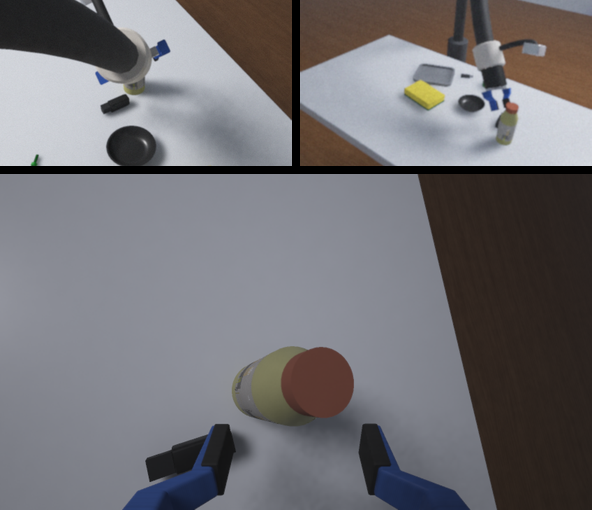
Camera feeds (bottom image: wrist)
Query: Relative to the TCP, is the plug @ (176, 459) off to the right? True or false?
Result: False.
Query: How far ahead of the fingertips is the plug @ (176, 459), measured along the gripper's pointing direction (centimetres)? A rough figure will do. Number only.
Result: 2
